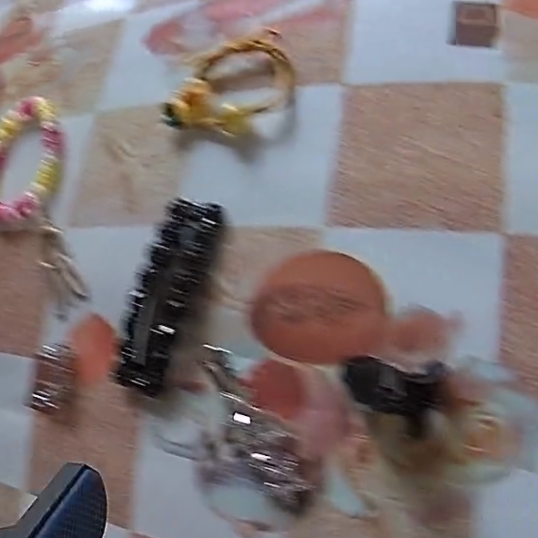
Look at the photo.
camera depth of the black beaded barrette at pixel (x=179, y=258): 215 millimetres
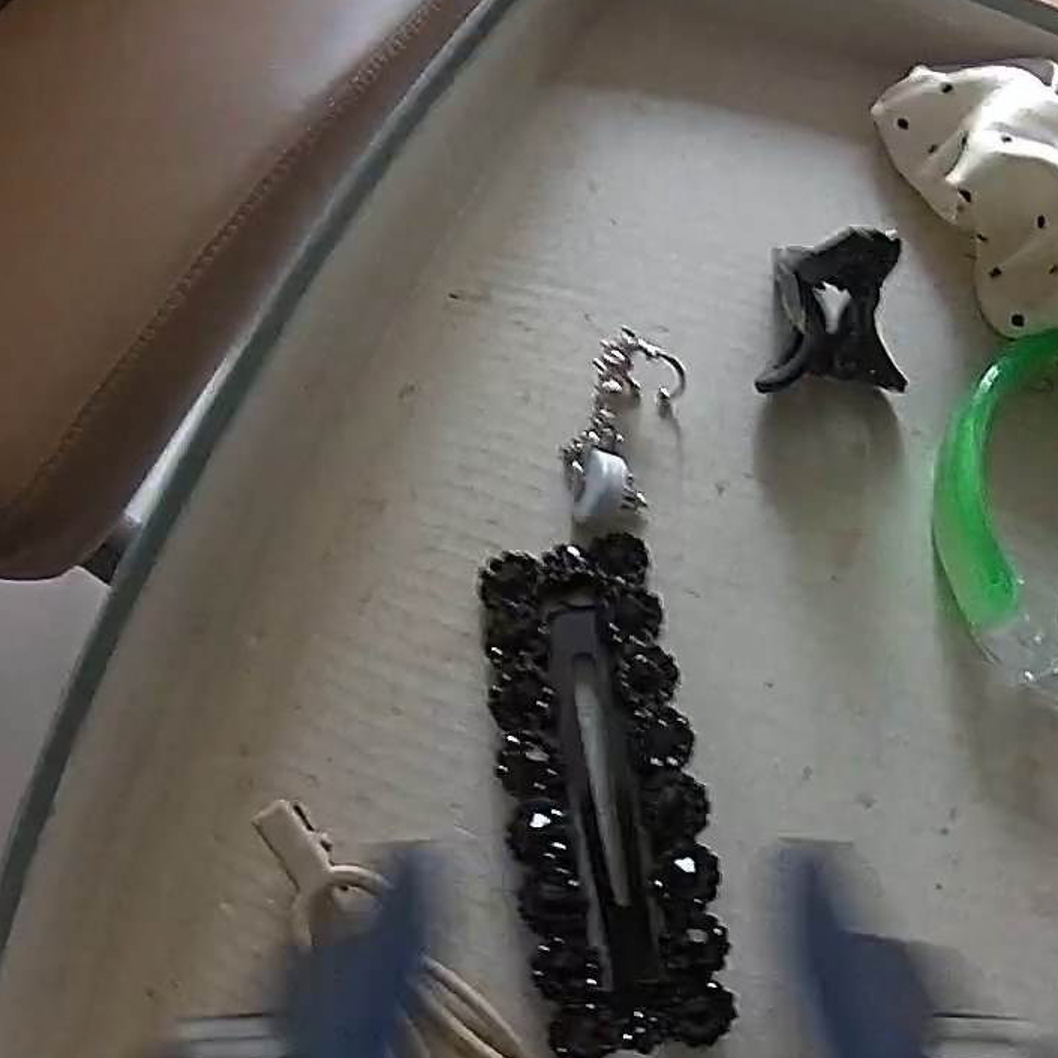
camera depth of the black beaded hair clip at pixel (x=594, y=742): 136 millimetres
